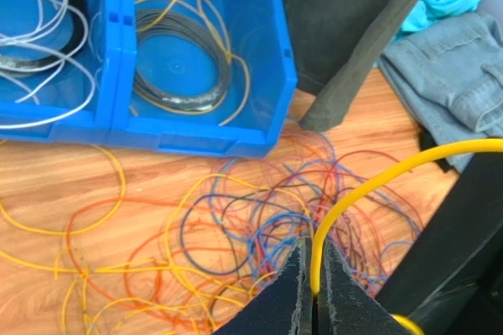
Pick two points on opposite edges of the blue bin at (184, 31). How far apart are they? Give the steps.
True span ≈ 14.7 cm
Opposite edges: (124, 29), (288, 36)
Apparent span = √((288 − 124)² + (36 − 29)²) = 164 px
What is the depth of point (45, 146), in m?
0.429
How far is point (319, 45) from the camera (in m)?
0.535
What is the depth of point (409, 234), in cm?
59.8
